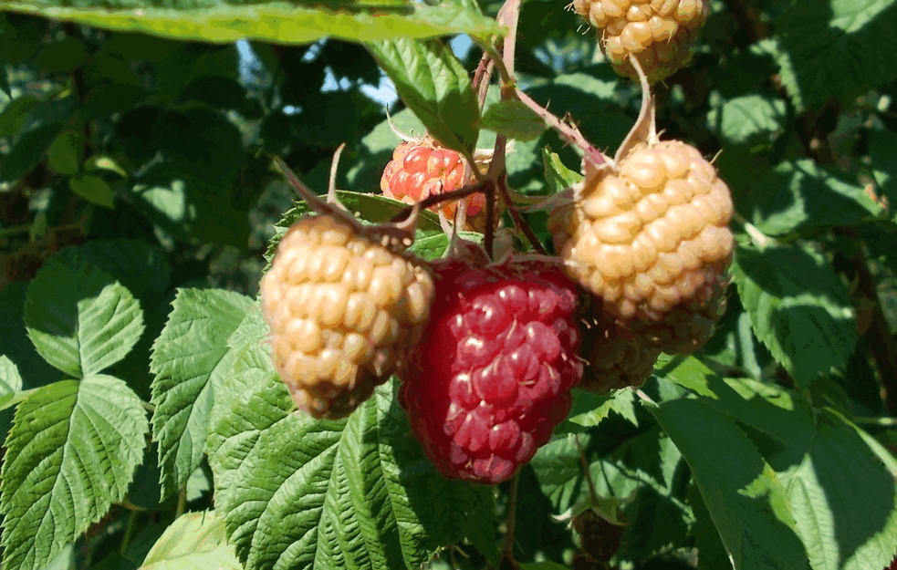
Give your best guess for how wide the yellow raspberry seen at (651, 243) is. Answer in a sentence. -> From the image, the width of the yellow raspberry seen at (651, 243) is estimated at 0.7 inches.
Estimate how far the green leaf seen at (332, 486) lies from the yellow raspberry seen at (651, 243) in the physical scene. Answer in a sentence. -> A string stretched from the yellow raspberry seen at (651, 243) to the green leaf seen at (332, 486) would measure 2.1 inches.
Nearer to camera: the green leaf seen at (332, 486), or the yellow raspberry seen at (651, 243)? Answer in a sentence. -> The green leaf seen at (332, 486) and the yellow raspberry seen at (651, 243) differ in depth, and the closer of them is the yellow raspberry.
